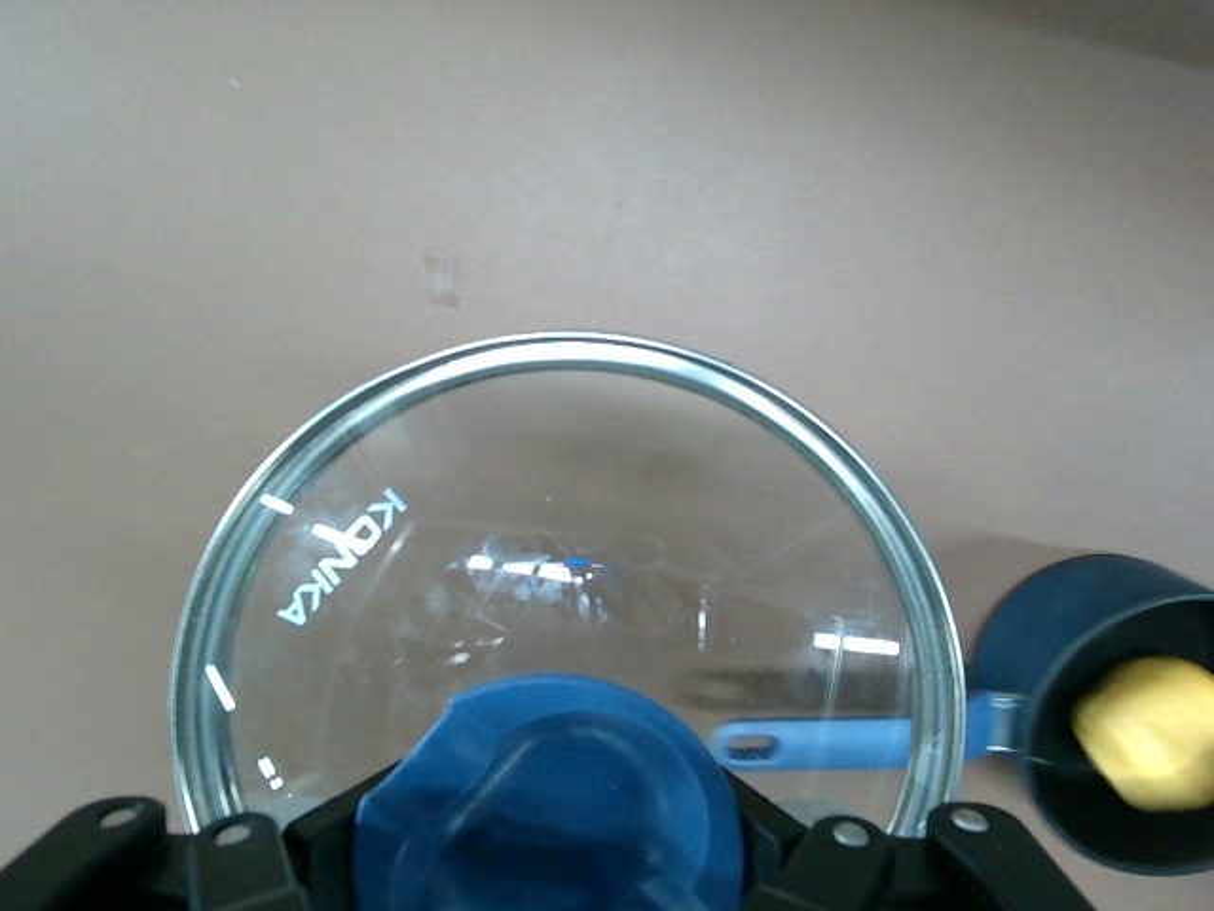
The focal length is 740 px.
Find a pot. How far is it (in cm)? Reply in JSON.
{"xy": [1063, 629], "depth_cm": 40.5}
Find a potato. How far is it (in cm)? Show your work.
Pixel: (1142, 729)
Edges: (1141, 659), (1141, 809)
Apparent size = 809 − 659 = 150 px
Real size ≈ 8.5 cm
Distance from the camera = focal length × real size ÷ apparent size = 740 × 8.5 ÷ 150 = 41.9 cm
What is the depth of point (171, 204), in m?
0.43
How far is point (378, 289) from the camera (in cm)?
44.0
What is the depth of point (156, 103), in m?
0.42
